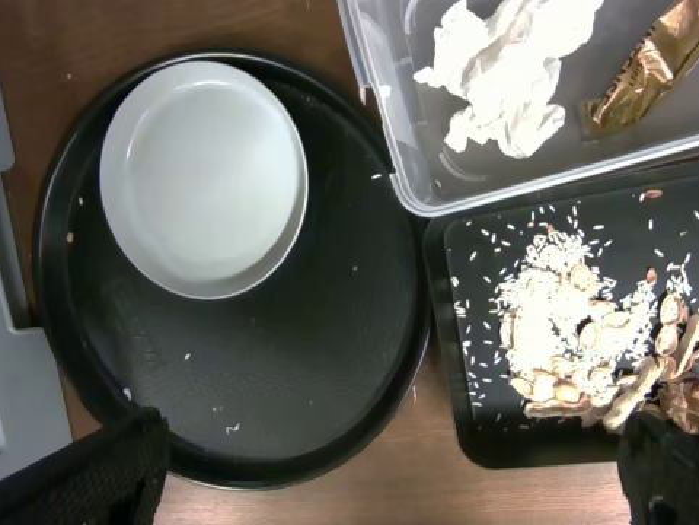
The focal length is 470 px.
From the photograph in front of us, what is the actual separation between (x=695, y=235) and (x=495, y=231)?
5.32 inches

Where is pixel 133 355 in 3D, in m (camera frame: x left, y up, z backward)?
(0.198, -0.086, -0.454)

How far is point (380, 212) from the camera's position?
1.207ft

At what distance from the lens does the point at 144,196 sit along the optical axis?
43.1 cm

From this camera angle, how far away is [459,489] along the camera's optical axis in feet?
1.235

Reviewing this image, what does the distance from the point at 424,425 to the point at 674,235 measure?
0.768 feet

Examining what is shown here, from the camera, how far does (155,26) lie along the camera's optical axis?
415 mm

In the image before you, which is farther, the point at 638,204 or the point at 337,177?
the point at 337,177

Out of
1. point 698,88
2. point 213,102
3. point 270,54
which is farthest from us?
point 213,102

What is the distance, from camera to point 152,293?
0.440 metres

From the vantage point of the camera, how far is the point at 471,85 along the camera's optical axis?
306 millimetres

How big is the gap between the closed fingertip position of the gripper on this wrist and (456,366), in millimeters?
275

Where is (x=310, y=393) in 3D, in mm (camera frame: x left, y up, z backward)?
(32, -110, -404)

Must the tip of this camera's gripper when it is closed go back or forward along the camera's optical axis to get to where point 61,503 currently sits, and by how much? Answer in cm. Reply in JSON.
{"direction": "back", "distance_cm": 2.5}

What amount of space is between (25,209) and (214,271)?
0.208 m

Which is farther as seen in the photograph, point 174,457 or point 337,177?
point 174,457

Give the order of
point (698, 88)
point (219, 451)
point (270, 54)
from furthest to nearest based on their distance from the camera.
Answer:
1. point (219, 451)
2. point (270, 54)
3. point (698, 88)

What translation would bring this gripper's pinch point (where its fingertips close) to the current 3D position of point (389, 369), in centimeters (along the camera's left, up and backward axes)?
(-2.5, -5.2, -28.6)

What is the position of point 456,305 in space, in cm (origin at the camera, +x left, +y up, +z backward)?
(-8.2, -3.3, -35.7)

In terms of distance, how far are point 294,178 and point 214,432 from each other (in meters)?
0.239

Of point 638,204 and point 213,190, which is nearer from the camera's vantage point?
point 638,204

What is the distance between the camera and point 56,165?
0.436m

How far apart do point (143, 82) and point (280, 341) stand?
241mm

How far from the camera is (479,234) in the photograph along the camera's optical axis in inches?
13.65

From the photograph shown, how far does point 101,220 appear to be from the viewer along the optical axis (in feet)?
1.471

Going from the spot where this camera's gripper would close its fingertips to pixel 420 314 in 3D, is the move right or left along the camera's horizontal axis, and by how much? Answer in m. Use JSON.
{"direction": "right", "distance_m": 0.047}

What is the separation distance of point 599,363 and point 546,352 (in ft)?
0.123
